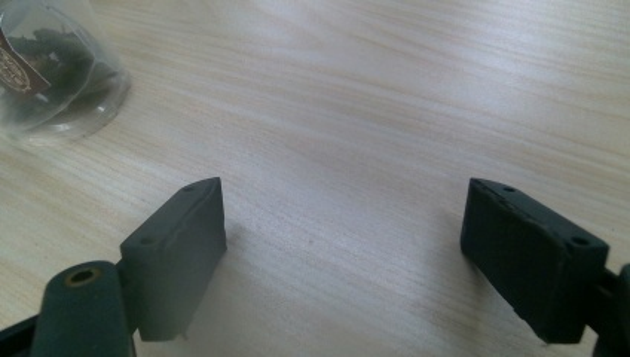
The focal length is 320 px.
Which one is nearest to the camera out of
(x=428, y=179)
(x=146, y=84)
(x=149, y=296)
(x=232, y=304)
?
(x=149, y=296)

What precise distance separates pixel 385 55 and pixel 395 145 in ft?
0.16

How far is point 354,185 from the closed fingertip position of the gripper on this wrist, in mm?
8

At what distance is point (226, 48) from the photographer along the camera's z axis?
0.15 meters

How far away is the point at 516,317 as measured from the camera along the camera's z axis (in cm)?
9.5

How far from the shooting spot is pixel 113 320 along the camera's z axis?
0.05 m

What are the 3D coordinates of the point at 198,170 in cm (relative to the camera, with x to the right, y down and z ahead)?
(-4.3, -0.3, 12.1)

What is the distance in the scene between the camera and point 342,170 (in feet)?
0.39

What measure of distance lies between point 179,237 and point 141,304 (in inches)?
0.55

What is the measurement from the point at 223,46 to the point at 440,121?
105 millimetres

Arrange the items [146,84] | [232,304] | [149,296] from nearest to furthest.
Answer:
[149,296]
[232,304]
[146,84]

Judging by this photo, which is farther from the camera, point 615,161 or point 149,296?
point 615,161

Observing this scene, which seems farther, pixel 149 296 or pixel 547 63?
pixel 547 63

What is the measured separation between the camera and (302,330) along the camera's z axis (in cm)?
9.4

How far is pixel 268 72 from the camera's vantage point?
0.476 ft

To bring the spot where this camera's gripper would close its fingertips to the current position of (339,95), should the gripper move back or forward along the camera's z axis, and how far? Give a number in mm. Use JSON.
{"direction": "forward", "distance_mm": 26}

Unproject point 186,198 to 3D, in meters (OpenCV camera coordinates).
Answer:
(-0.031, 0.005, 0.077)

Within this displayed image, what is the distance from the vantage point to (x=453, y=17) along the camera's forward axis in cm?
16.3

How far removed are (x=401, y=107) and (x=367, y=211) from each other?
50 millimetres

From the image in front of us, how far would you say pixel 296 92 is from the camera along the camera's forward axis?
5.47 inches

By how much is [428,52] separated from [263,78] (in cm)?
7.8

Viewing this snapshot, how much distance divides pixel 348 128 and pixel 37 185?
118 millimetres

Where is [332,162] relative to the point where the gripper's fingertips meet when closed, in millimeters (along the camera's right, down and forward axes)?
(-2, -12, 9)

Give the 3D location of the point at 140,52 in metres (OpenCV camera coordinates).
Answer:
(-0.083, -0.060, 0.152)

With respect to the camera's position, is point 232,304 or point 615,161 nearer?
point 232,304

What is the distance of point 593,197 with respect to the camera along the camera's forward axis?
114mm

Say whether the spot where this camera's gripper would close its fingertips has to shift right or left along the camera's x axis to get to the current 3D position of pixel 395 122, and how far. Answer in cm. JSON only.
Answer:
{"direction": "right", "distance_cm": 2.4}
